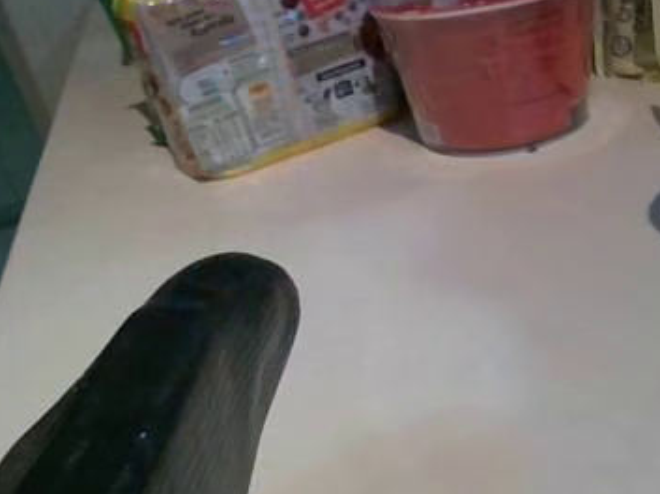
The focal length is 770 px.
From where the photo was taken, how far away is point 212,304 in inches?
3.33

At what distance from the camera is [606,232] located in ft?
1.009

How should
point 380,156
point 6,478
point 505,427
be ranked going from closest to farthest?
1. point 6,478
2. point 505,427
3. point 380,156

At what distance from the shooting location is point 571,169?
37.1cm

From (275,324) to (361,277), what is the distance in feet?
0.759

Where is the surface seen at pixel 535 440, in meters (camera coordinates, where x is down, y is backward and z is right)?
(0.056, -0.216, 0.060)

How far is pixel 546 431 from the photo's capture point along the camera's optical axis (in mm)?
218

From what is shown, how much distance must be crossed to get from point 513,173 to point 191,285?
1.051 ft

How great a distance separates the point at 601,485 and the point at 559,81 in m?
0.252

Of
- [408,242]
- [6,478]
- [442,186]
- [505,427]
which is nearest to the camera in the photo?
[6,478]

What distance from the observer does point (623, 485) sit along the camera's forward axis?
7.59 inches

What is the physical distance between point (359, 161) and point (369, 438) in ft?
0.791

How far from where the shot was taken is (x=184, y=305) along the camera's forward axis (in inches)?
3.31

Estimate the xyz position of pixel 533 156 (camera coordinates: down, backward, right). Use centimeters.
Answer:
(-4.9, -39.6, 10.9)

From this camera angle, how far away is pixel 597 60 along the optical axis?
482mm

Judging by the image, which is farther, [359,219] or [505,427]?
[359,219]

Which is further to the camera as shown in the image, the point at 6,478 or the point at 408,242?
the point at 408,242

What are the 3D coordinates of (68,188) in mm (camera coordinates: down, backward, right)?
(-40, -537, -173)

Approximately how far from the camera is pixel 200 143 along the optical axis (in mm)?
465

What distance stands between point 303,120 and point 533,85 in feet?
0.498

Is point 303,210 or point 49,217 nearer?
point 303,210

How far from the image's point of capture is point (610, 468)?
0.652 feet

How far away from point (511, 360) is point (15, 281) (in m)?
0.276
